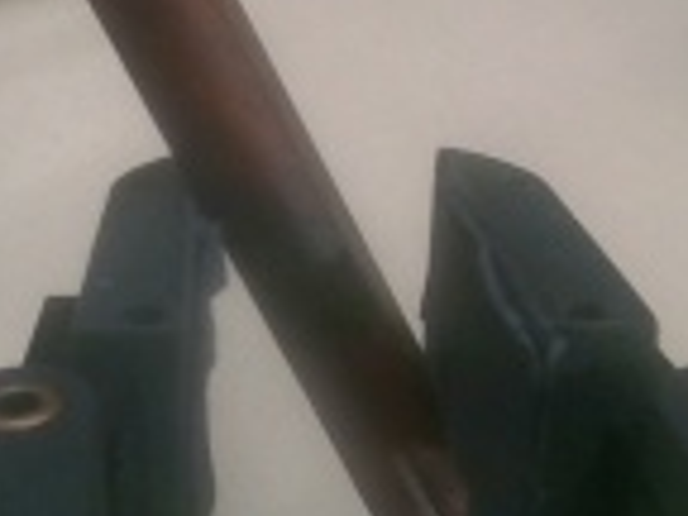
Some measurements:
(1) Which has more distance from the camera: the brown wooden handle at column 212, row 59 or the spot at column 16, row 308?
Solution: spot at column 16, row 308
(2) Which has more distance from the camera: the spot at column 317, row 112 or the spot at column 403, row 427?
Solution: spot at column 317, row 112
(3) Which has more distance from the camera: the spot at column 427, row 131 or the spot at column 250, row 69?
Solution: spot at column 427, row 131
(4) Which has more distance from the camera: the spot at column 561, row 169 or the spot at column 226, row 11?
Solution: spot at column 561, row 169
(5) how far apart the brown wooden handle at column 212, row 59 and the spot at column 250, row 69
[cm]
Solution: 0.4
